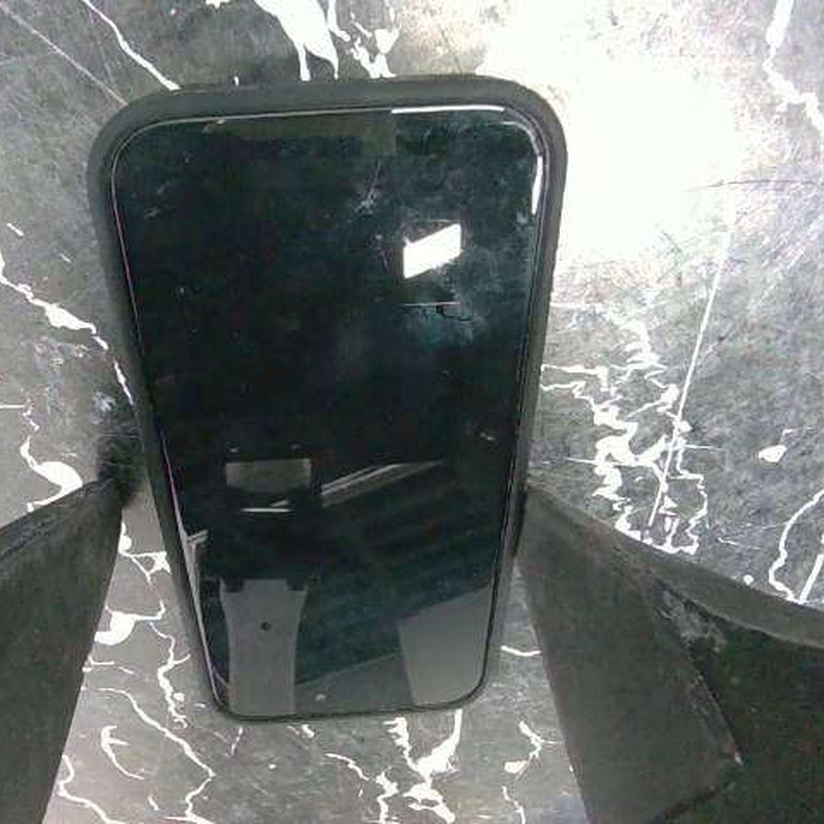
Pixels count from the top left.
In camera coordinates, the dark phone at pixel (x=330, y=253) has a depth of 11.2 cm.
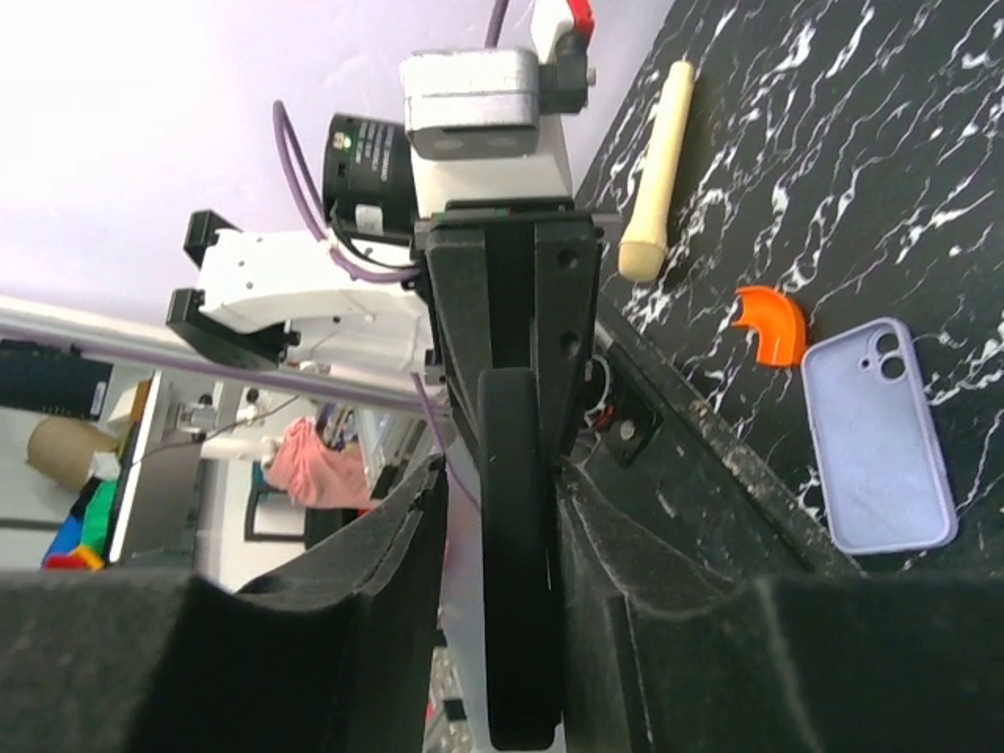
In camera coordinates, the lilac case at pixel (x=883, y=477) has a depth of 40.1 cm.
